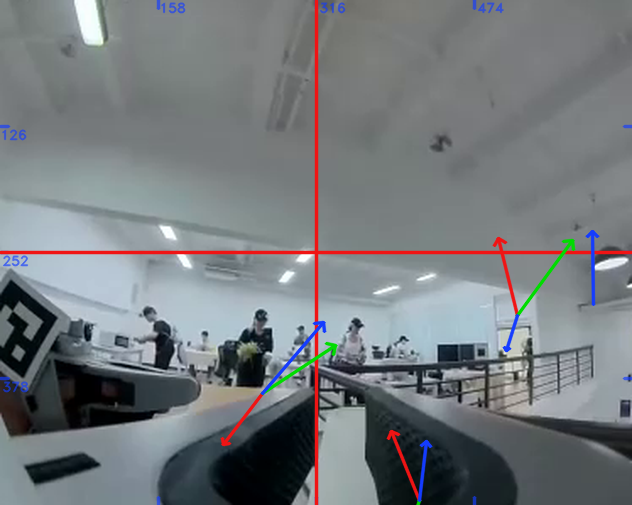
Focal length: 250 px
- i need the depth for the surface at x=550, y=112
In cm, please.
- Around 207.1 cm.
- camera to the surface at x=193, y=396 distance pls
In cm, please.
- Around 22.4 cm.
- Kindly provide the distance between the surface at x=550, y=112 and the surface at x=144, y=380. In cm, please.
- Around 384.5 cm.
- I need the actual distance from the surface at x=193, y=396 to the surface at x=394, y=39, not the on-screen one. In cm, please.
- Around 282.7 cm.
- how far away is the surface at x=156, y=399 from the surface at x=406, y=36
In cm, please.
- Around 285.6 cm.
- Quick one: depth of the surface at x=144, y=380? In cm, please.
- Around 18.5 cm.
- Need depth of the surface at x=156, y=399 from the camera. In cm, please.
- Around 18.7 cm.
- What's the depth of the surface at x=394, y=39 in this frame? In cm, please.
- Around 191.2 cm.
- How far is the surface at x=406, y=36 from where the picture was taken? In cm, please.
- Around 186.1 cm.
